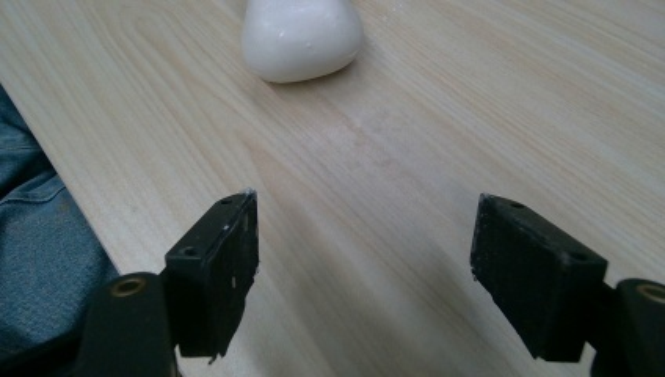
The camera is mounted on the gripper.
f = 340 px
Query: Looking at this photo, is the point at (63, 85) farther from the camera than the point at (268, 150)? Write 1 for yes and 0 for no.
Result: 1
Query: Distance, the point at (284, 88) to the point at (63, 85)?
Result: 0.110 meters
Query: What's the 3D distance the point at (201, 183) to the point at (631, 38)?
Result: 0.200 meters
Query: How far would I have to move to get from the point at (460, 170) to the point at (402, 135) in a straight line?
Result: 0.027 meters
Query: Compute the depth of the point at (201, 183) in camera coordinates.
Result: 0.140 meters
Query: Range to the point at (284, 88)?
Result: 0.155 meters
